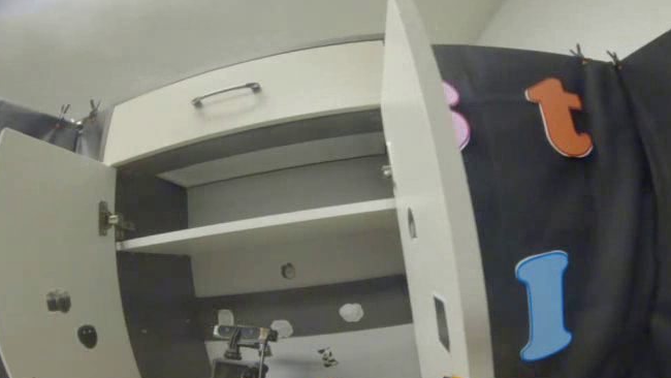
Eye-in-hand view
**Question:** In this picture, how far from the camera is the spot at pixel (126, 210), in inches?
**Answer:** 20.3

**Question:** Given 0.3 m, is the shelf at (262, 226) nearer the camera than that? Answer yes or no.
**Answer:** no

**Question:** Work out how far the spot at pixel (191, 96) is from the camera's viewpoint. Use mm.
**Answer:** 501

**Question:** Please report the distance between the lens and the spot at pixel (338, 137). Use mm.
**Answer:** 573

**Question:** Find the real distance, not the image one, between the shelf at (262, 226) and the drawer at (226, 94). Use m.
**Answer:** 0.246

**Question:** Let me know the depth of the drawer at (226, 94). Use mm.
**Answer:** 492

